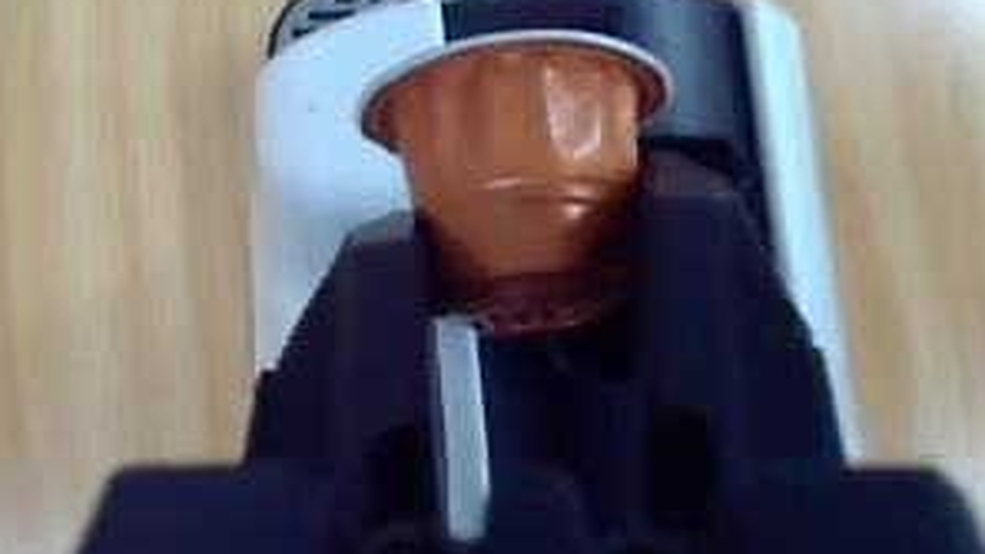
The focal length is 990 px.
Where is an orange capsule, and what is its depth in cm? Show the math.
Location: (512, 144)
Opposite edges: (514, 41), (514, 333)
Size in the image = 333 − 41 = 292 px
Physical size ≈ 3.2 cm
Depth = focal length × physical size / size in the image = 990 × 3.2 / 292 = 10.8 cm
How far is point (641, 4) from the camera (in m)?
0.15
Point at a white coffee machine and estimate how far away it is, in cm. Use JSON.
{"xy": [313, 197], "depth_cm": 15.4}
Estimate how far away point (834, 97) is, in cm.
41.1
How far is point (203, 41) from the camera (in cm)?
34.6
